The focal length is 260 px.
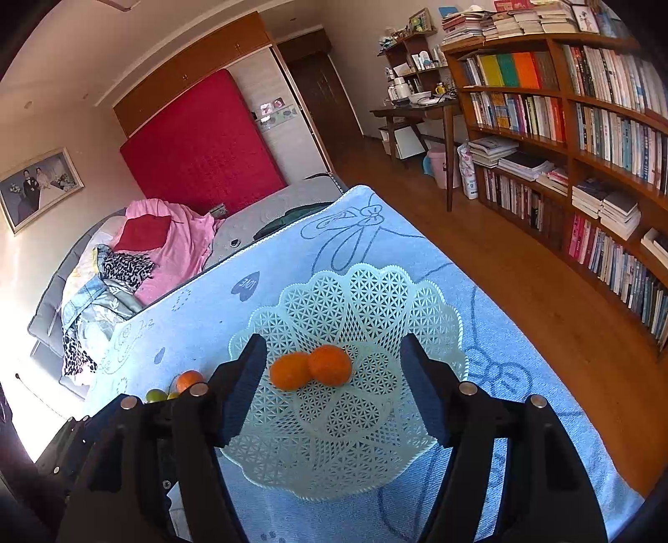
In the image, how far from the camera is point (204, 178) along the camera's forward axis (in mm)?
2699

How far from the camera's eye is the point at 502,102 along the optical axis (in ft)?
3.03

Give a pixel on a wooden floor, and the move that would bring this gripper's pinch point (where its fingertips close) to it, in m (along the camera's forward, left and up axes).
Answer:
(522, 267), offset (0.908, -0.968, 0.070)

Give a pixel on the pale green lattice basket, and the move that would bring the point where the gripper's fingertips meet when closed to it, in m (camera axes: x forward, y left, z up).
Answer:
(375,450), offset (0.023, -0.031, -0.091)

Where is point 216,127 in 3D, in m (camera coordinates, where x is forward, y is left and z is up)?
(2.418, 1.327, 1.699)

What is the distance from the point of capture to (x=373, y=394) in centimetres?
19.9

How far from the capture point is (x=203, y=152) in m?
2.54

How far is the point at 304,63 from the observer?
3924 mm

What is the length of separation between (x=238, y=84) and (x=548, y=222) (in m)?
3.39

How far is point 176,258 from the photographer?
4.732ft

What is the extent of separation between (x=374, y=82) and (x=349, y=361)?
3886mm

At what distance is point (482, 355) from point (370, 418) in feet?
0.36

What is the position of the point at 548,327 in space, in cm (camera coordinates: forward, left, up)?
(75.5, -89.1, -21.8)

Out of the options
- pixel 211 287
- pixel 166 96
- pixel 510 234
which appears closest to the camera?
pixel 211 287

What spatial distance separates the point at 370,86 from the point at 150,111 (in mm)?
3166

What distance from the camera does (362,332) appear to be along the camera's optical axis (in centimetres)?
25.6

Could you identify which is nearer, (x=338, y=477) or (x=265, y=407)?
(x=338, y=477)

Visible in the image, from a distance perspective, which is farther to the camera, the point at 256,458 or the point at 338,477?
the point at 256,458

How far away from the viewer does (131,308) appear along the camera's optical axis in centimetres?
93.5
